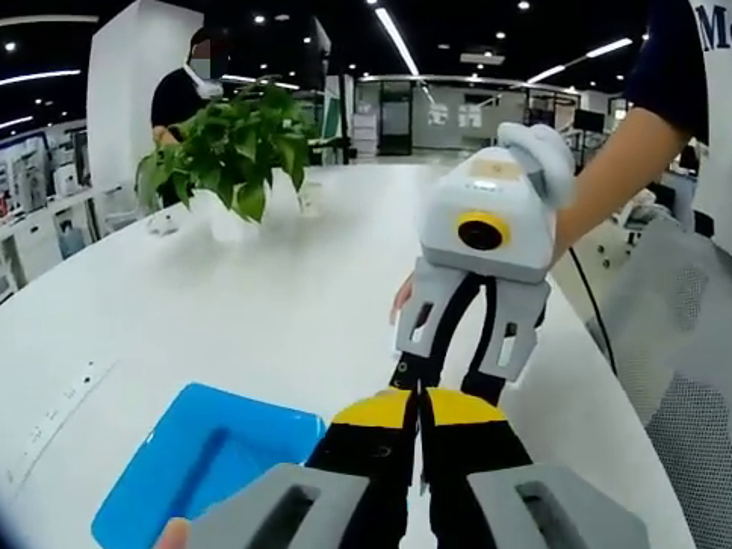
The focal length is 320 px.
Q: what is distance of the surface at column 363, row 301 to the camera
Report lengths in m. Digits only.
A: 0.426
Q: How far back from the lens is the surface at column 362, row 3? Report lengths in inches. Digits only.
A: 110.4
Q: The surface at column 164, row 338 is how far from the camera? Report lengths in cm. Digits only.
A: 35.3
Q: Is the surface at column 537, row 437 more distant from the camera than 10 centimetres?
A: yes
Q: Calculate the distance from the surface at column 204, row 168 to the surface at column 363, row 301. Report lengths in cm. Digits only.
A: 37.6
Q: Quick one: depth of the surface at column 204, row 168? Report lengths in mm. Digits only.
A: 504
